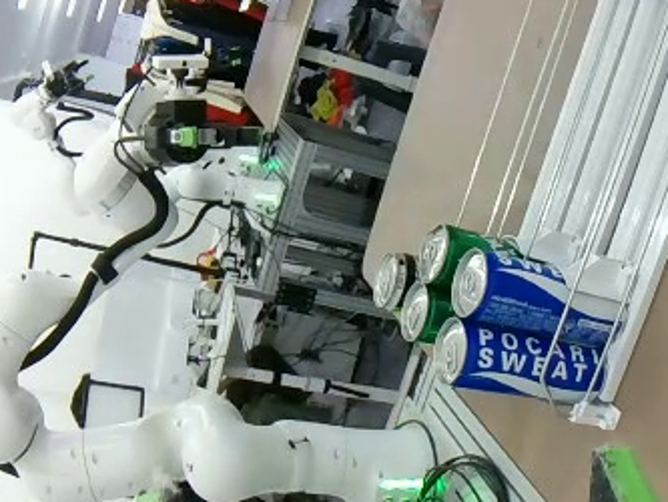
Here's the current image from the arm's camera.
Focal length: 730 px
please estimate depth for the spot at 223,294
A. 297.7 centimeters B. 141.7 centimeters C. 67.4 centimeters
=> A.
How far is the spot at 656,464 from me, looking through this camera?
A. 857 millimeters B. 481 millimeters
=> B.
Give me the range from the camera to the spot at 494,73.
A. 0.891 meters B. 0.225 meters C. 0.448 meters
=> A.
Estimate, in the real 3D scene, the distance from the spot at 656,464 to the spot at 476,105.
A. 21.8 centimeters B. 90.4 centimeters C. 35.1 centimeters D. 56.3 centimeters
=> D.
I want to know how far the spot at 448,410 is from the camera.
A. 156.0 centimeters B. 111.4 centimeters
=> B.
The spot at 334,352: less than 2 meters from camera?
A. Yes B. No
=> B.
